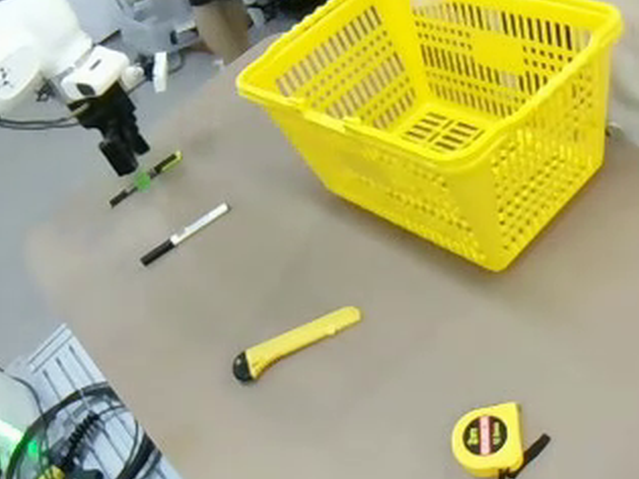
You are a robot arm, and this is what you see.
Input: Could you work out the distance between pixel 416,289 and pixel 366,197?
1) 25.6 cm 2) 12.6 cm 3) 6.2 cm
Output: 2)
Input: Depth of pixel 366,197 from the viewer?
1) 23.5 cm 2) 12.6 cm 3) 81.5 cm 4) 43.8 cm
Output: 3)
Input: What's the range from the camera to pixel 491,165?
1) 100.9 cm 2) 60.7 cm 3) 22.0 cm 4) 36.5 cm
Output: 2)
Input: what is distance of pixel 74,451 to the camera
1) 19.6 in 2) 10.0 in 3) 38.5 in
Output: 3)
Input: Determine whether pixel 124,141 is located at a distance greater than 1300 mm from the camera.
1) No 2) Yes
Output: 1)
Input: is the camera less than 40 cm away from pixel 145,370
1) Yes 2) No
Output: 2)
